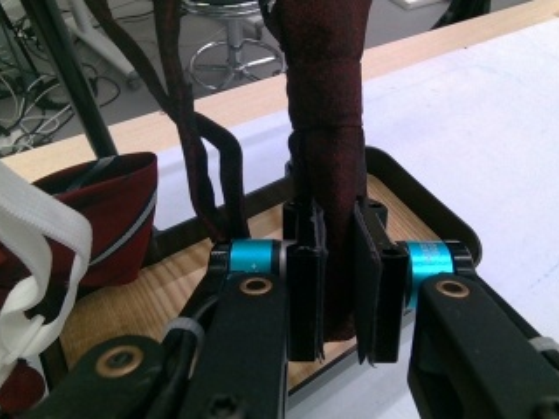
Prompt: Estimate the distance between the camera and the dark red cloth strip seen at (x=327, y=112). (in millimetres)
Response: 87 millimeters.

Prompt: So how far away from us is the spot at (x=271, y=299) in this picture, in millimetres?
Response: 67 millimeters.

Prompt: distance camera the spot at (x=58, y=53)
(in millimetres)
Response: 109 millimeters.

Prompt: Tell me the distance from the viewpoint to the spot at (x=526, y=168). (in millimetres)
Response: 267 millimeters.

Prompt: what depth is the spot at (x=540, y=35) at
(in millimetres)
Response: 394 millimeters.

Prompt: Give the depth of the spot at (x=395, y=281) relative to the camera. (in millimetres)
Response: 76 millimeters.

Prompt: depth of the spot at (x=25, y=240)
(in millimetres)
Response: 82 millimeters.

Prompt: Tell me how far into the scene the spot at (x=315, y=299) sits, measured from the camera. (in millimetres)
Response: 78 millimeters.

